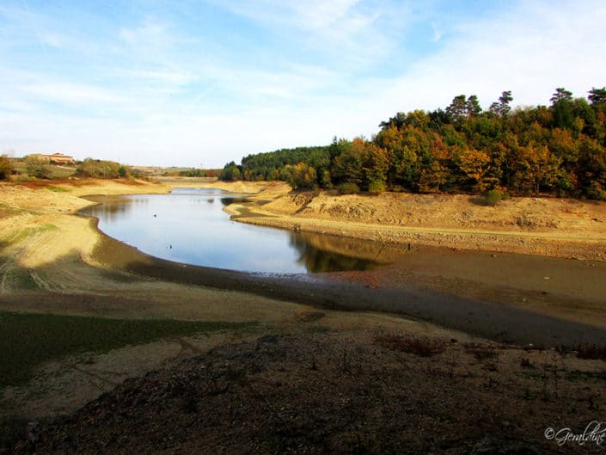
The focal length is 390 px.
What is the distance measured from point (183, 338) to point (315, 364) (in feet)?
14.3

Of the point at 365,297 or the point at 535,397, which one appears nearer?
the point at 535,397

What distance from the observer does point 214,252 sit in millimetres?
27516

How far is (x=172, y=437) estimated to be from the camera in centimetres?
562

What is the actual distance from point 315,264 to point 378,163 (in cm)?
2392

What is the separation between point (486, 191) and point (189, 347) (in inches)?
1353

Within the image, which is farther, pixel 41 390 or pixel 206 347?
pixel 206 347

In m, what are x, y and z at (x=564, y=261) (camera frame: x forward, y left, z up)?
(23.30, -15.50, -2.04)

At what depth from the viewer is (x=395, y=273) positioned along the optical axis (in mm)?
21188

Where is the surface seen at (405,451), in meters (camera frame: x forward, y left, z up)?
(4.83, -1.26, -2.76)

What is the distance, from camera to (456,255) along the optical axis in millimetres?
25234

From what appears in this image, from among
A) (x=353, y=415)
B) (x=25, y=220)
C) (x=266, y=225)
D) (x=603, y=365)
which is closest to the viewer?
(x=353, y=415)

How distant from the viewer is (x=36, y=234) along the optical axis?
27016mm

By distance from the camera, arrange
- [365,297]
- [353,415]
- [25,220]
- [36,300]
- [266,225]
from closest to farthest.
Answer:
[353,415] < [36,300] < [365,297] < [25,220] < [266,225]

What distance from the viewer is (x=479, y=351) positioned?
9602mm

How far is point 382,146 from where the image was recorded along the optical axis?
1969 inches

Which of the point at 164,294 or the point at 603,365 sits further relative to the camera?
the point at 164,294

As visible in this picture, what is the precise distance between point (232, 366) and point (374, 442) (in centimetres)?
394

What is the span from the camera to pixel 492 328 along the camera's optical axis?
13312mm

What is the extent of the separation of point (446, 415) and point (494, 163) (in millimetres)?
37349

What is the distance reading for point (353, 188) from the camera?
1822 inches

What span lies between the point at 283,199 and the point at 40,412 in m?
51.8

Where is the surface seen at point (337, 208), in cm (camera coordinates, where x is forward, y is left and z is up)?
(4478, -392, 216)
